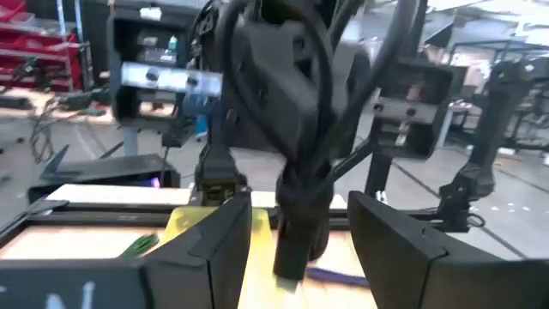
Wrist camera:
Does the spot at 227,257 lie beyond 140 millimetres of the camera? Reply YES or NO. NO
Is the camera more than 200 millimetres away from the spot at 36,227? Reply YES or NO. YES
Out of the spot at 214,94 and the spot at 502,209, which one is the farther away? the spot at 502,209
